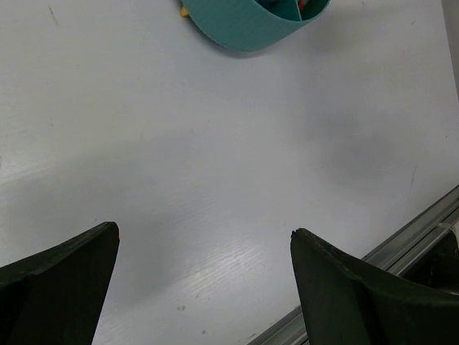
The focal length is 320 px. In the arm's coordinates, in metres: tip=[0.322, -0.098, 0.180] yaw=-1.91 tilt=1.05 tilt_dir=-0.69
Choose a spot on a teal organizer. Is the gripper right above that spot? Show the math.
Teal organizer: pixel (245, 25)
Going straight down, the gripper lands at: (115, 224)
Error right in the picture ≈ 0.096 m
Error up in the picture ≈ 0.185 m
Picture right, in the arm's axes = (cos(yaw), sin(yaw)) = (cos(-1.91), sin(-1.91)) = (-0.333, -0.943)
Picture up, in the arm's axes = (-sin(yaw), cos(yaw)) = (0.943, -0.333)
Move = error right · picture right + error up · picture up = 0.096 · (-0.333, -0.943) + 0.185 · (0.943, -0.333) = (0.142, -0.152) m
Goal = tip + move = (0.322, -0.098) + (0.142, -0.152) = (0.464, -0.250) m
Length of the move = √(0.142² + (-0.152)²) = 0.208 m
Lined up (within 0.02 m)? 0.208 ≥ 0.02, so no
